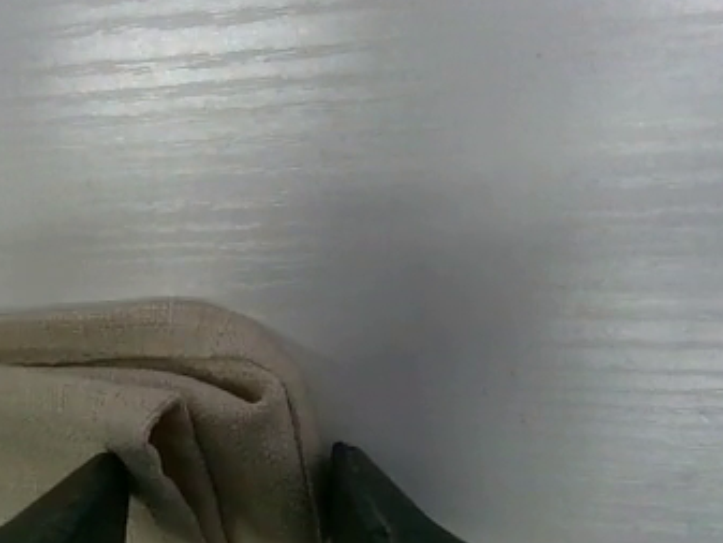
Prompt: Can you tell how far the point at (717, 288) is from the camera?
Response: 133 millimetres

Prompt: i need the depth for the point at (52, 56)
Response: 136 millimetres

Prompt: What distance is the point at (46, 340) from the camera at?
Response: 148 millimetres

Prompt: Say the depth of the point at (327, 35).
Response: 130 millimetres

Prompt: So how far away from us is the point at (618, 52) in this picture?
Response: 126 millimetres

